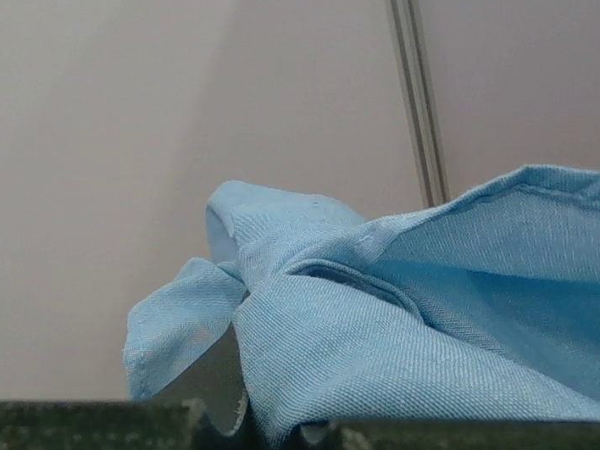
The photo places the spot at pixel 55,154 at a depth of 49.4 centimeters.
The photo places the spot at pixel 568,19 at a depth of 67.6 centimeters.
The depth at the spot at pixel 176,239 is 57.8 centimeters.
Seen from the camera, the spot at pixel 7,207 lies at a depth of 47.1 centimeters.
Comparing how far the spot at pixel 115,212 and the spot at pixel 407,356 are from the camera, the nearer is the spot at pixel 407,356.
